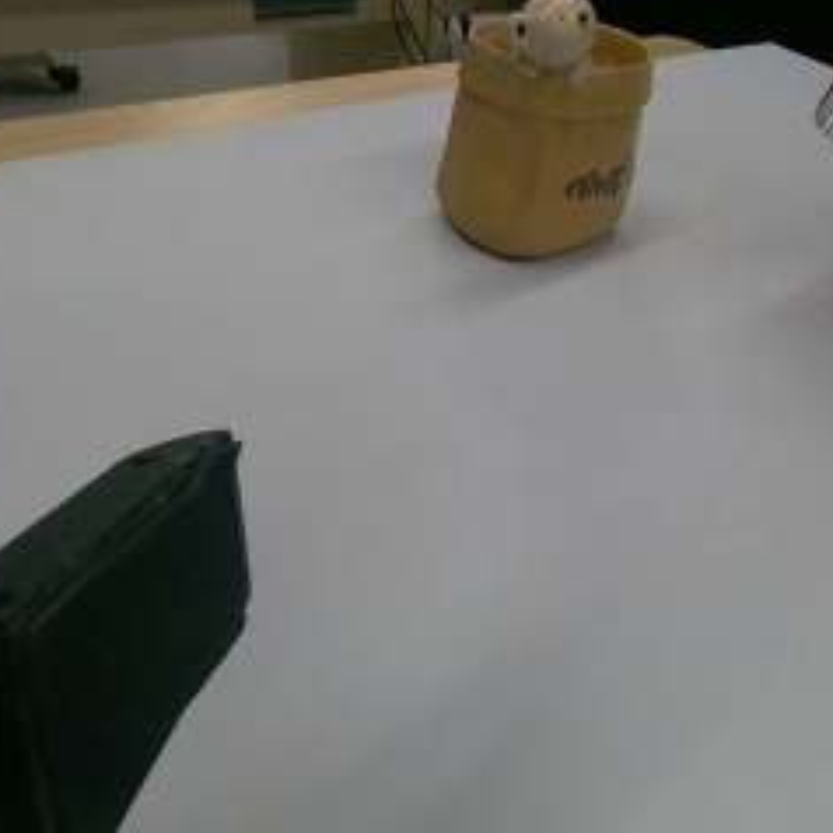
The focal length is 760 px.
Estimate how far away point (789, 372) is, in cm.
28.6
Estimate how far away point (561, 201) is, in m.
0.302
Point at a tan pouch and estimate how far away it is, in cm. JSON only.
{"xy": [540, 141], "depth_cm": 28.6}
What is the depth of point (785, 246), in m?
0.363
